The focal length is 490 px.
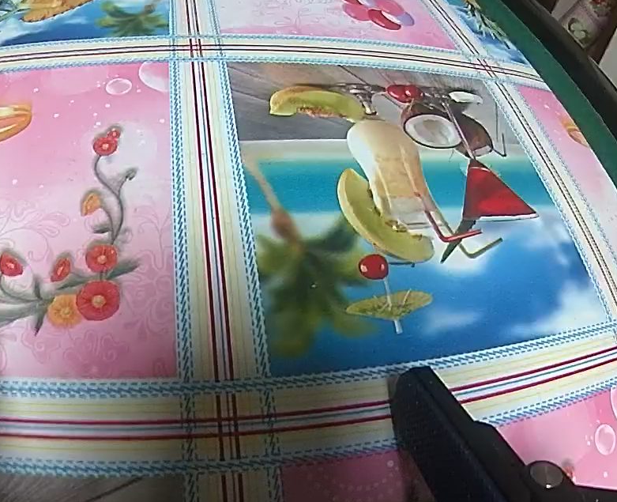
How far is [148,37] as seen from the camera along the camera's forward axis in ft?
0.602

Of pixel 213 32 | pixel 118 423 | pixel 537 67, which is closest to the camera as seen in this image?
pixel 118 423

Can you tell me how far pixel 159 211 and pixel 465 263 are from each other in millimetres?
96

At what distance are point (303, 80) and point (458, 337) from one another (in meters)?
0.113

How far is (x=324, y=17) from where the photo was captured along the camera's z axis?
8.59 inches

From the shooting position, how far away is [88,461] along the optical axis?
9.4 centimetres

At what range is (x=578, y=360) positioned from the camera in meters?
0.138

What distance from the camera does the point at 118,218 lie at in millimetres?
132

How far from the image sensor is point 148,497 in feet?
0.306

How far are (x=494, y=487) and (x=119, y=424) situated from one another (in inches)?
3.18

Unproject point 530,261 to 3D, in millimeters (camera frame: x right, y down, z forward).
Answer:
(78, 4, 156)

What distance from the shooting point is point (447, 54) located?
0.222 meters

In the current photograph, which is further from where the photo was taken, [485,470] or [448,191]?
[448,191]

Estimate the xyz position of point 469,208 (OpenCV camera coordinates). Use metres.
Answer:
(0.057, -0.014, 0.163)

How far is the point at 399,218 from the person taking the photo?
0.154m

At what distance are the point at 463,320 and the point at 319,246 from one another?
0.158ft

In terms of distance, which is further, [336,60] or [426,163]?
[336,60]

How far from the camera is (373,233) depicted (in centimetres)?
14.8

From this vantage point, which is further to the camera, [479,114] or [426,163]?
[479,114]

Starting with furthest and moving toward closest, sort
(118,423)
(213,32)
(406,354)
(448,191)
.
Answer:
(213,32)
(448,191)
(406,354)
(118,423)

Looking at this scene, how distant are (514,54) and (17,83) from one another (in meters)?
0.250

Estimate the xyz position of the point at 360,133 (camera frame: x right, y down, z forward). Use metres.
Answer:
(0.020, -0.042, 0.174)

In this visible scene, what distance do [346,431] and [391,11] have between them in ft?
0.702
